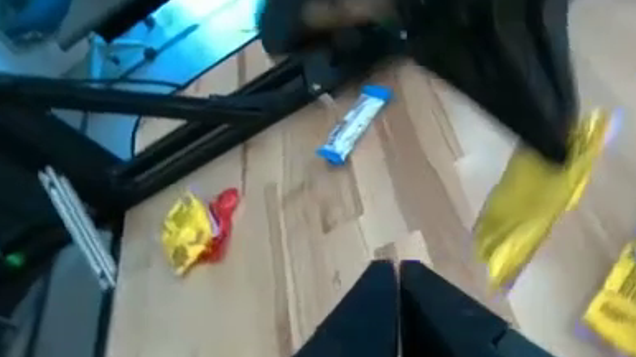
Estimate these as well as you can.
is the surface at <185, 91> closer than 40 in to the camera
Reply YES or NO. YES
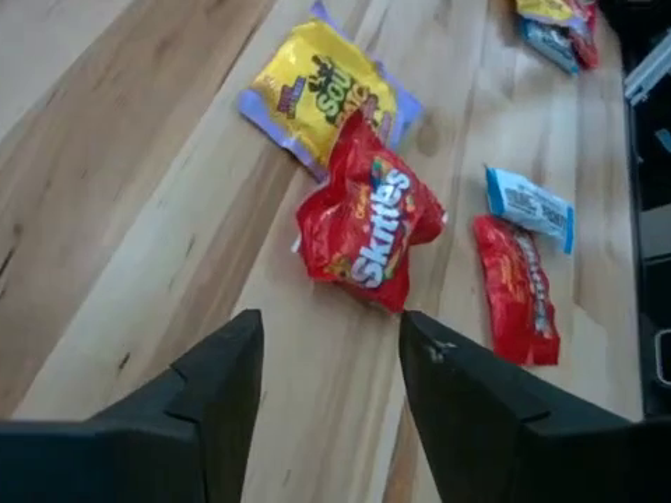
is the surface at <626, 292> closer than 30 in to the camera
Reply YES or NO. YES
